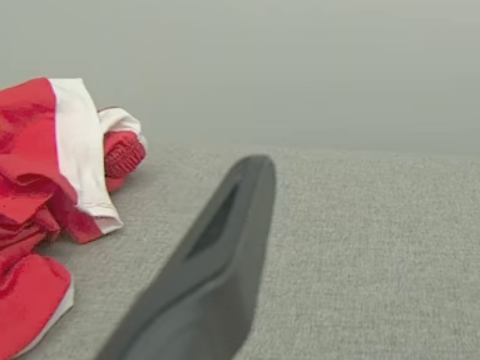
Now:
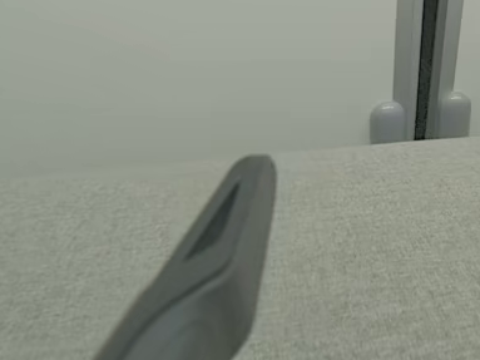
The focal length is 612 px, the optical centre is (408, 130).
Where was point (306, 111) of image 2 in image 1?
out of view
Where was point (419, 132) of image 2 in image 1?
out of view
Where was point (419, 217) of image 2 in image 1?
out of view
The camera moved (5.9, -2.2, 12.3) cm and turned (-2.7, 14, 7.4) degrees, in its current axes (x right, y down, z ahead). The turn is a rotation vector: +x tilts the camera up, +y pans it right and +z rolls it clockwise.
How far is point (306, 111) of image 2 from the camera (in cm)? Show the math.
Match in image 1: out of view, so can't triangulate
Depth ≈ 65.9 cm
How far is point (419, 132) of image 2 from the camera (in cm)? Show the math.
Match in image 1: out of view, so can't triangulate
Depth ≈ 73.7 cm
